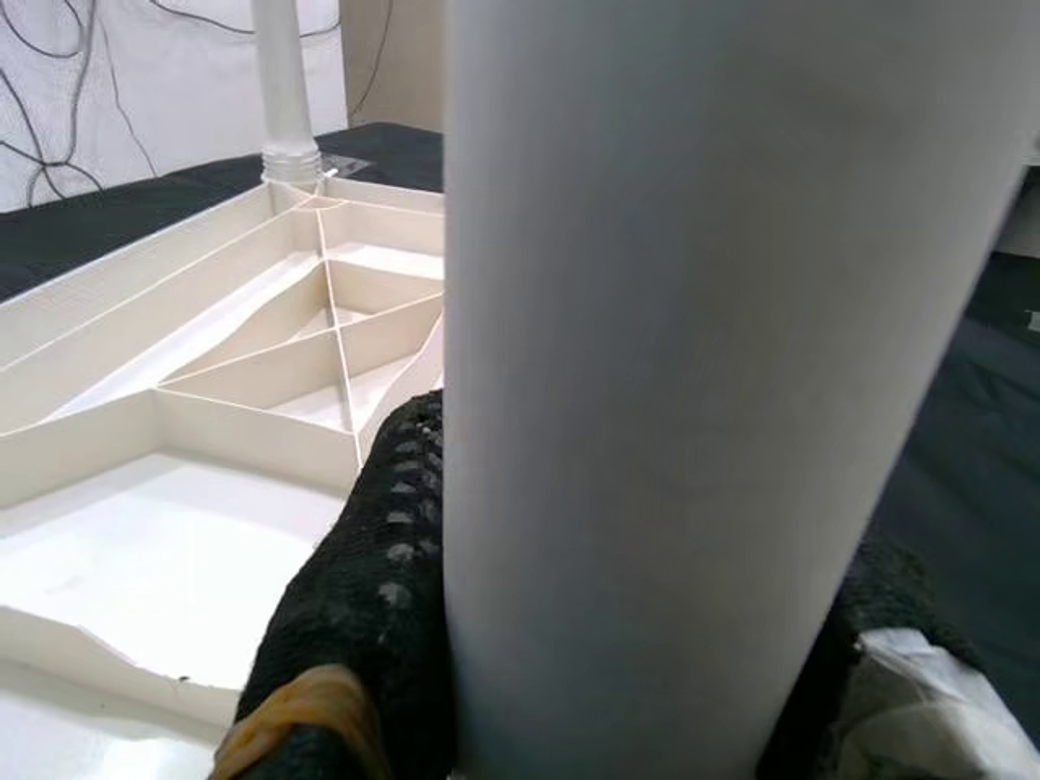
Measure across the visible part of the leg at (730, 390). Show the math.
True span ~ 4.1 cm
Endpoints: (446, 390), (925, 390)
Apparent span = 925 - 446 = 479 px
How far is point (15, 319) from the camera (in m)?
0.27
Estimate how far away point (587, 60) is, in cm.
4.4
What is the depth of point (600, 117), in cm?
4.5
